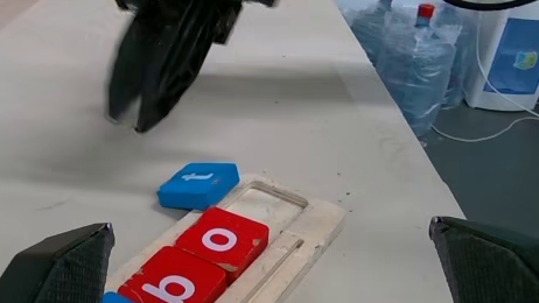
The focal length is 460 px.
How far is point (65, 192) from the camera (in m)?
0.233
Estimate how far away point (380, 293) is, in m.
0.180
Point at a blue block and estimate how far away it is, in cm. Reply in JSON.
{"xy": [200, 185], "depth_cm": 21.7}
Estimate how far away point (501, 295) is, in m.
0.077
